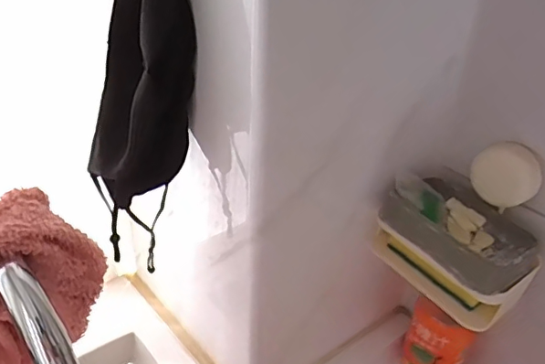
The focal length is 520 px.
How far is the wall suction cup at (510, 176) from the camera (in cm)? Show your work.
Opposite edges: (469, 176), (543, 176)
Actual size: about 6.5 cm
Apparent size = 543 - 469 = 74 px
Depth = focal length * actual size / apparent size = 520 * 6.5 / 74 = 45.7 cm
